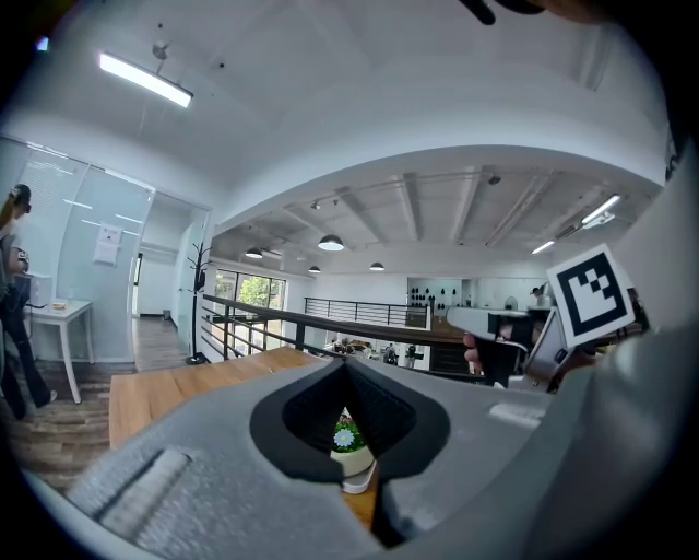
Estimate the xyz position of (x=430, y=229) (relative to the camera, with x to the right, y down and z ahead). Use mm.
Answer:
(2888, -1646, 5194)

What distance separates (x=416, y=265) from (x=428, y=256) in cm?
60.3

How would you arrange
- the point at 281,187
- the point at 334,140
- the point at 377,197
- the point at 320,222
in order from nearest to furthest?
the point at 334,140
the point at 281,187
the point at 377,197
the point at 320,222

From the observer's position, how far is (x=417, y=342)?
84.5 centimetres

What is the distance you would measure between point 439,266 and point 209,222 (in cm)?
712.0

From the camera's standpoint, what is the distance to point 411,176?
261.0 cm

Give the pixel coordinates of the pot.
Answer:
(351,451)

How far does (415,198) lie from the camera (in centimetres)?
380.0

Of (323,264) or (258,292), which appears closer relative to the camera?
(258,292)

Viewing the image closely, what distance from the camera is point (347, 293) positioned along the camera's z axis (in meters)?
7.662

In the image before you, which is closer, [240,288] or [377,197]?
[377,197]

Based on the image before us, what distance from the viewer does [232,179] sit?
239.7cm

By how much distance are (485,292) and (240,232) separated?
9.691 meters

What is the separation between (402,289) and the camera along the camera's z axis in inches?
262.98

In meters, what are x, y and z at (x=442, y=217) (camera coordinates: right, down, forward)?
(2.875, -1.794, 4.374)

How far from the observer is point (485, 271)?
17.375 feet

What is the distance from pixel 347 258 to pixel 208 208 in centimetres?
591.4

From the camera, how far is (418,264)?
639.0 centimetres
